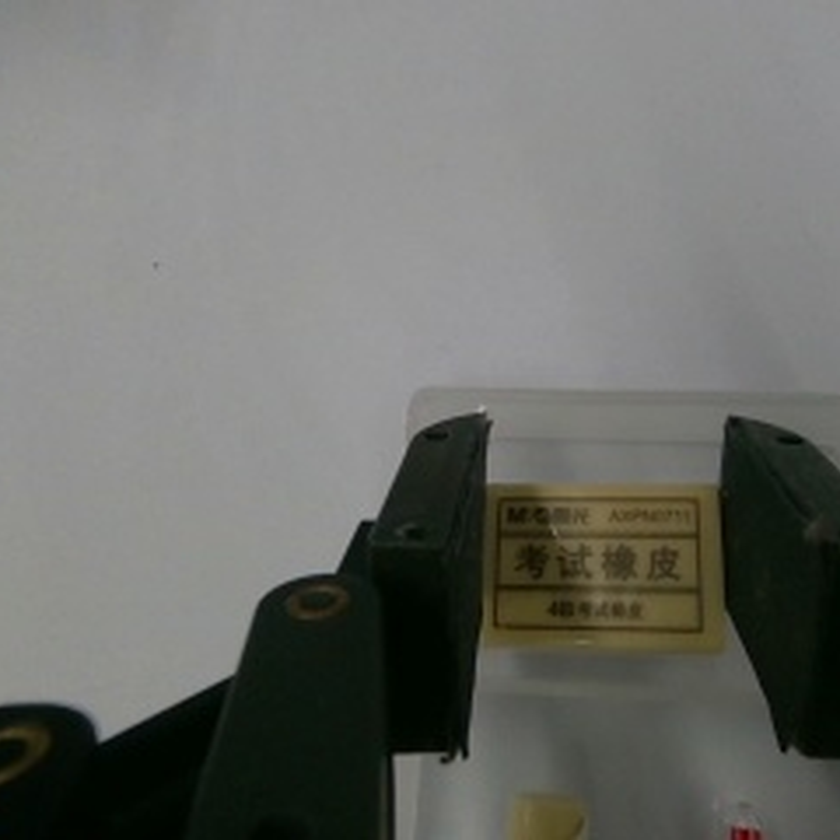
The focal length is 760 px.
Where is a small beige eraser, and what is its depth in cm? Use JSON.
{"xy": [603, 582], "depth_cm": 8.6}
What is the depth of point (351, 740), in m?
0.049
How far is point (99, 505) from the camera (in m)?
0.136
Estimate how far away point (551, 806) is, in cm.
10.5
